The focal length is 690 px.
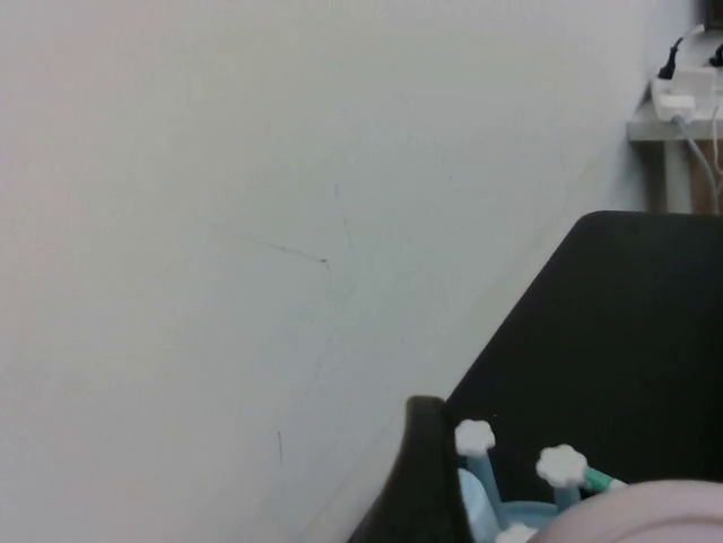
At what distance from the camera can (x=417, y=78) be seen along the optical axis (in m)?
0.551

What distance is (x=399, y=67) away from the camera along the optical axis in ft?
1.741

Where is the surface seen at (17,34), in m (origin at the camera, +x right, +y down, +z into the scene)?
(-0.156, -0.110, 0.312)

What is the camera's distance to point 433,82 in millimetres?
568

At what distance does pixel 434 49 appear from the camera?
0.563 meters

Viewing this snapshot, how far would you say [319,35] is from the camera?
1.514 feet

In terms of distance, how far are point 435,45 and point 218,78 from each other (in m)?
0.230

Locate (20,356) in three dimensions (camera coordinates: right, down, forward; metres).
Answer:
(-0.162, 0.037, 0.327)

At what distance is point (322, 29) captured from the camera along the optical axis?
0.462 metres

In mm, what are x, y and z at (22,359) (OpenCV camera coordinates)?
(-162, 38, 327)

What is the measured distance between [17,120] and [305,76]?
0.636 feet

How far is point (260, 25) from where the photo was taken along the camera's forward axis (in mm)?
422

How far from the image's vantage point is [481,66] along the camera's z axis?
0.625m

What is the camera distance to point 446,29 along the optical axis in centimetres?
57.4
